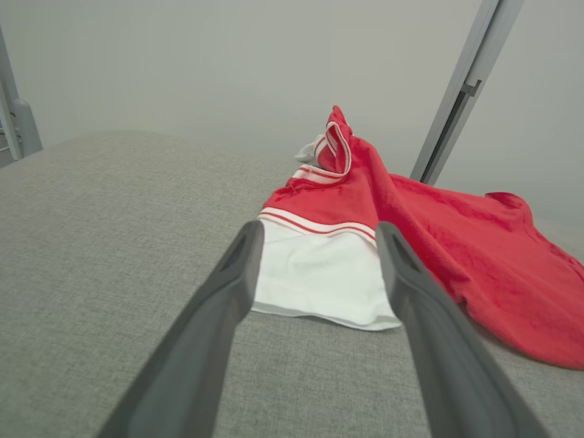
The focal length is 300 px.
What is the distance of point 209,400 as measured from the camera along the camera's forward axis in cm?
6.7

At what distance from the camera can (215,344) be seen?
7.0cm

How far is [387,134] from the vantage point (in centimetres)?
66.4

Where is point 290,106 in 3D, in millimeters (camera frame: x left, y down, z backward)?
(3, -255, -667)

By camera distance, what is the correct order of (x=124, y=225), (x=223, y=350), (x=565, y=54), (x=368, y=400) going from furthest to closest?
(x=565, y=54), (x=124, y=225), (x=368, y=400), (x=223, y=350)

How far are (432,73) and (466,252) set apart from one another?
1.538 ft

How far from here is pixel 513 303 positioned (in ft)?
0.745

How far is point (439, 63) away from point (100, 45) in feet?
2.363

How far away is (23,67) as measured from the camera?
2.386 feet

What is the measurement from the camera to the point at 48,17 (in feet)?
2.125

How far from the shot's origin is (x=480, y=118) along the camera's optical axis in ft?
2.008

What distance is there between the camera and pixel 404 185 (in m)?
0.397

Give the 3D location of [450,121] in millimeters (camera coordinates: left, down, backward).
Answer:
(-371, -229, -650)

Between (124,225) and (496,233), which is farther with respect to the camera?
(496,233)

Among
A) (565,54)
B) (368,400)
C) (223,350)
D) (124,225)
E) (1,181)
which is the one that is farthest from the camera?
(565,54)

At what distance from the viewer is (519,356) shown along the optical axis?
0.201m

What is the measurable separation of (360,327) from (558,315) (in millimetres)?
165

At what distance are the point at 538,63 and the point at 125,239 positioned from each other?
76.6 centimetres

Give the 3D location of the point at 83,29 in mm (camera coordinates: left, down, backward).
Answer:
(442, -402, -651)

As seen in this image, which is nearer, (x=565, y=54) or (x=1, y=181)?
(x=1, y=181)

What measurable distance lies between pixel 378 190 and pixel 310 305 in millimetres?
167

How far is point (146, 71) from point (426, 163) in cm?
67.4

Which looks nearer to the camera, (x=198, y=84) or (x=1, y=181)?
(x=1, y=181)
